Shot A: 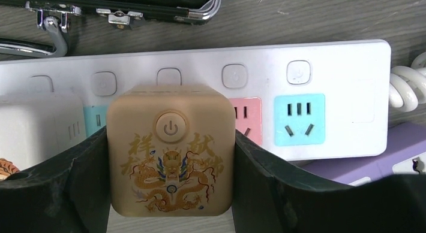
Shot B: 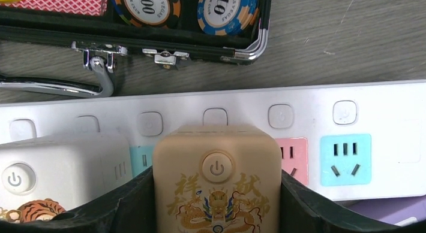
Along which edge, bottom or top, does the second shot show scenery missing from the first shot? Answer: Top
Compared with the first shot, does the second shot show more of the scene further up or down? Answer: Up
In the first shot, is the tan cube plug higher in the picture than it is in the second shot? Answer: Yes
